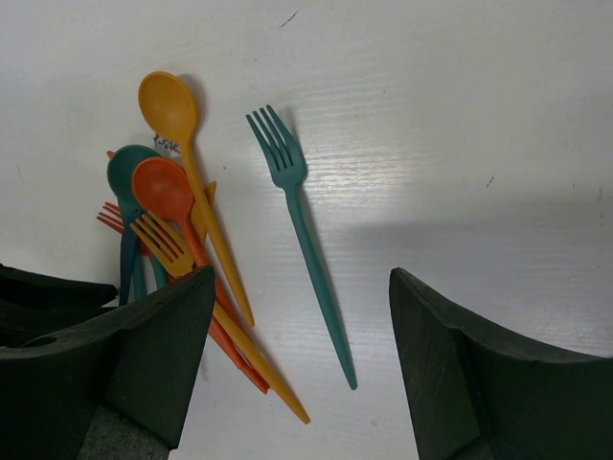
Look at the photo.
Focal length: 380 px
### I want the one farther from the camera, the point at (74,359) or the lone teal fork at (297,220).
It would be the lone teal fork at (297,220).

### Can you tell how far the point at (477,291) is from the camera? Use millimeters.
197 millimeters.

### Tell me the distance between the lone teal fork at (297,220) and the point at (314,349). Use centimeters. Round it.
About 8 centimeters, straight-line.

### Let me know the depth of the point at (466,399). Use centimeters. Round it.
The depth is 7 centimeters.

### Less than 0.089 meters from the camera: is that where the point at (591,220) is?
Nope.

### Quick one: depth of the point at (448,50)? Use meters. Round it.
Close to 0.18 meters.

